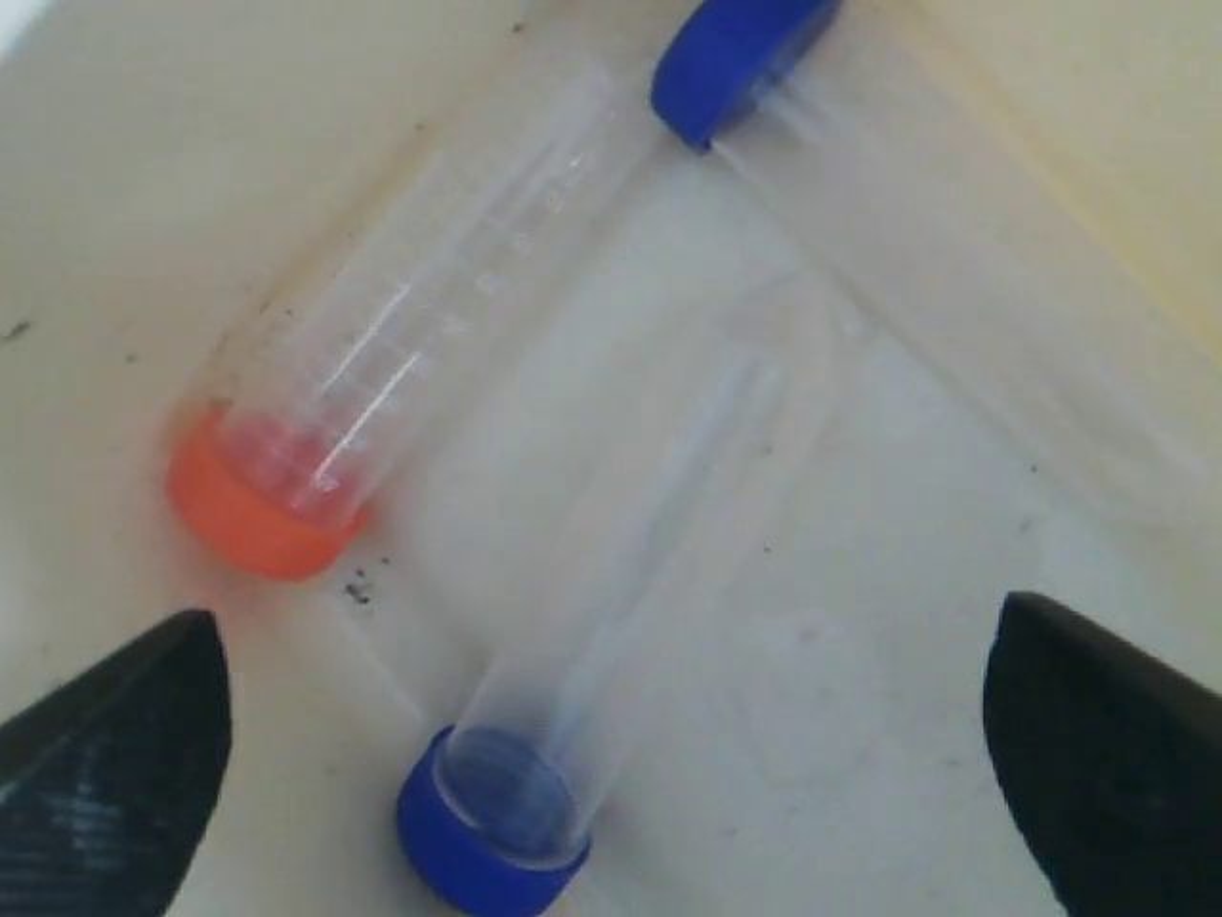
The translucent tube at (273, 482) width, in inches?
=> roughly 1.2 inches
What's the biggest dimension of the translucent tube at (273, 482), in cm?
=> Maybe 11.2 centimetres.
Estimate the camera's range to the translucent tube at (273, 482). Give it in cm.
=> The depth is 16.4 centimetres.
